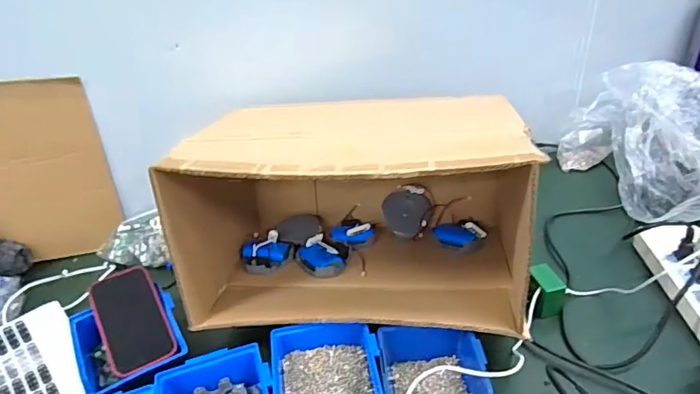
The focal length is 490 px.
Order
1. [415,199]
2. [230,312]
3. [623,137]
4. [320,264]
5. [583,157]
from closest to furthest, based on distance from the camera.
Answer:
[230,312] < [320,264] < [415,199] < [623,137] < [583,157]

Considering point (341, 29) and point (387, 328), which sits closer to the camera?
point (387, 328)

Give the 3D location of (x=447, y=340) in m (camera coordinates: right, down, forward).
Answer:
(0.121, 0.178, 0.592)

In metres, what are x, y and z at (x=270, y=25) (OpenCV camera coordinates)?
(-0.163, -0.352, 1.019)

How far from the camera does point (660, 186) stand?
80.6 centimetres

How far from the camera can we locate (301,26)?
3.352ft

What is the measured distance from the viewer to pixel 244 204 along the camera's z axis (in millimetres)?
828

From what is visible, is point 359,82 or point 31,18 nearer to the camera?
point 31,18

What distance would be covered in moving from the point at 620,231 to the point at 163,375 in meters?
0.72

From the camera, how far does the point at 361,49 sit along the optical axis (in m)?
1.04

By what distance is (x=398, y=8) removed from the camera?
3.261 ft

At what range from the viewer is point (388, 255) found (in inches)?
29.61

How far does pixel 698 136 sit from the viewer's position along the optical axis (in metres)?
0.71

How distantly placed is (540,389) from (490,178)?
343 millimetres

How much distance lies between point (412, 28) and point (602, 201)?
499 mm

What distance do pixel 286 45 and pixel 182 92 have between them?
0.784ft

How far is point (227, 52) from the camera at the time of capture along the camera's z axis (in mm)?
1031

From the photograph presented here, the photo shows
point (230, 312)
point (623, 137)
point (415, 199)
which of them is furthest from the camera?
point (623, 137)

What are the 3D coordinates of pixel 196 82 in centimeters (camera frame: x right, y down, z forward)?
(-32.0, -23.9, 103.4)

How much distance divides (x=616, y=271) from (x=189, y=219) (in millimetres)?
623

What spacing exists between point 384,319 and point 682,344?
405mm

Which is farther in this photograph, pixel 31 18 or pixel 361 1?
pixel 361 1

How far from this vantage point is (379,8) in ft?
3.29
